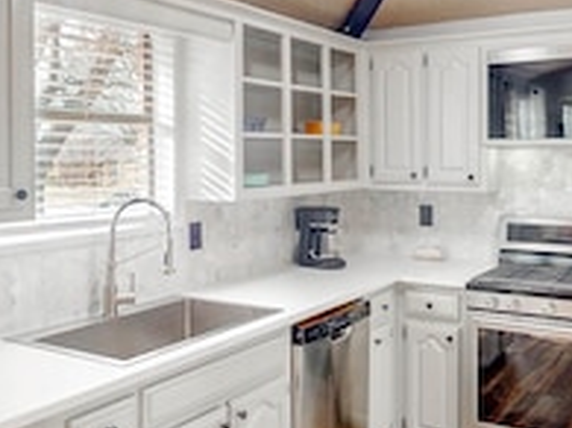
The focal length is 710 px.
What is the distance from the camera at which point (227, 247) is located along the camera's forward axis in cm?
327

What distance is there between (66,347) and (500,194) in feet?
7.67

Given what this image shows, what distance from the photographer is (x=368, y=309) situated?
10.4 feet

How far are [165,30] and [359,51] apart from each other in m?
1.46

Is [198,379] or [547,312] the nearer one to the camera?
[198,379]

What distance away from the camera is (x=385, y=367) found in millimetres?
3414

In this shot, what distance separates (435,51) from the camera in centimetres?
361

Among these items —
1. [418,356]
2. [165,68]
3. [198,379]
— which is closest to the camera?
[198,379]

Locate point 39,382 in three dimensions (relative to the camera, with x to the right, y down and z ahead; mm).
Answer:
(-637, 429, 1918)

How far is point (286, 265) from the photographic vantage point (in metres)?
3.66

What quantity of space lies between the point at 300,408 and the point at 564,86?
191 centimetres

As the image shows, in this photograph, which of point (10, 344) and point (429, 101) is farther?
point (429, 101)

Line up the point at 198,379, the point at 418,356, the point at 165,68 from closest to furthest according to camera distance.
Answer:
1. the point at 198,379
2. the point at 165,68
3. the point at 418,356

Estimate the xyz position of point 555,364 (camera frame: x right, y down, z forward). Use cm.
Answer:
(114, 62, 306)

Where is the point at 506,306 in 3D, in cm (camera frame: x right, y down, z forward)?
(96, 39, 313)

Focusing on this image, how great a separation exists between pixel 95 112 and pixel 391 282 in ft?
5.14

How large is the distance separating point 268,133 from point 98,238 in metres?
0.90

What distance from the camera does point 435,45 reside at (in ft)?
11.8

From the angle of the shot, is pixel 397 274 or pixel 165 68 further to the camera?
pixel 397 274

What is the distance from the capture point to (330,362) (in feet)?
9.47

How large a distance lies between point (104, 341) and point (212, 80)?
1108mm

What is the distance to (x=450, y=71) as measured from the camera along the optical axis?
11.8ft

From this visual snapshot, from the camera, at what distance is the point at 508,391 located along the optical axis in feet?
10.4
